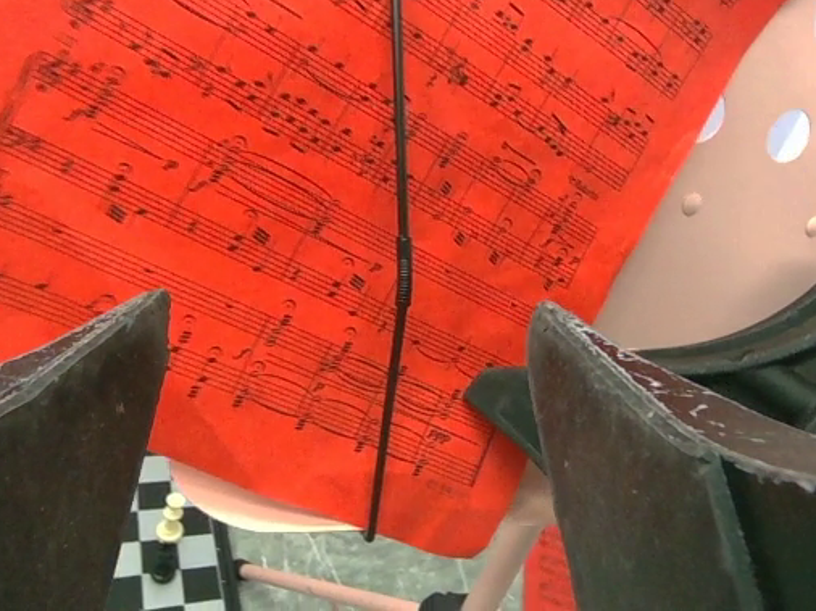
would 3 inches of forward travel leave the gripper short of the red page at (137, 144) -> No
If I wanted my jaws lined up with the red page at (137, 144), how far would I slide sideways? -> 2.3 inches to the left
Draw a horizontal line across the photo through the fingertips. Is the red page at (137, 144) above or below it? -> Above
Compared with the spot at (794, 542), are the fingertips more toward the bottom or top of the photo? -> Top
